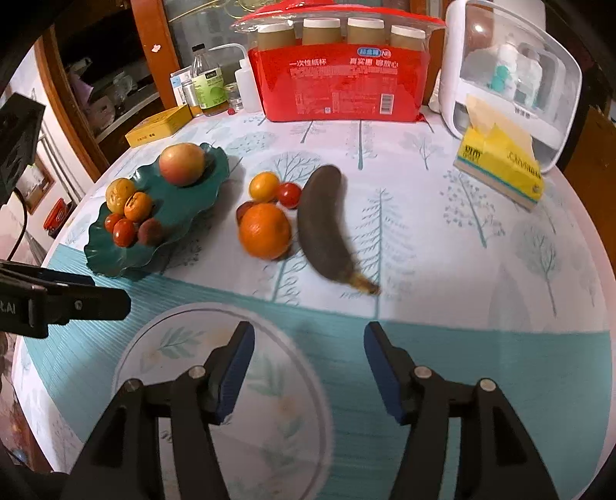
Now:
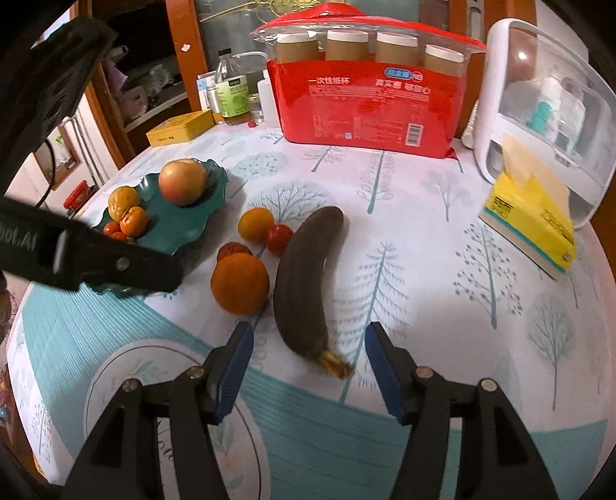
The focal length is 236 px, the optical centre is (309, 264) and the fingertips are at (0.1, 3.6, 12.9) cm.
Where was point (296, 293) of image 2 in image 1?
[319, 232]
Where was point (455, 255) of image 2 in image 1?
[440, 194]
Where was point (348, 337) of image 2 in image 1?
[368, 263]
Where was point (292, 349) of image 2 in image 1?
[325, 277]
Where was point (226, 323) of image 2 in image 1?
[255, 272]
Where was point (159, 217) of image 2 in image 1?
[162, 200]
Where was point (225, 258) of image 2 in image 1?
[248, 212]
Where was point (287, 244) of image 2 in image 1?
[299, 197]
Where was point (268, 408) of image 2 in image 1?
[314, 335]
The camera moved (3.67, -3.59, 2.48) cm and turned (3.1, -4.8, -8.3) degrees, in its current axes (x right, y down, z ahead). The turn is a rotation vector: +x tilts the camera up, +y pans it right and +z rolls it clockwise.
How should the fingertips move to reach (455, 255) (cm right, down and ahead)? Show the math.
In image 1: (440, 194)
Lens distortion: too large to triangulate
Depth ≈ 20.1 cm
Right of the camera ≈ 14.5 cm
Down from the camera ≈ -0.9 cm
Offset = (right, down, depth) - fingertips = (14.5, -0.9, 20.1) - (0.1, 3.6, 12.9) = (14.4, -4.5, 7.2) cm
Between the fingers? no
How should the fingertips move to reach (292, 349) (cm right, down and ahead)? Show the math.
In image 1: (325, 277)
Lens distortion: too large to triangulate
Depth ≈ 15.1 cm
Right of the camera ≈ -1.1 cm
Down from the camera ≈ 5.7 cm
Offset = (right, down, depth) - fingertips = (-1.1, 5.7, 15.1) - (0.1, 3.6, 12.9) = (-1.2, 2.1, 2.2) cm
Between the fingers? no
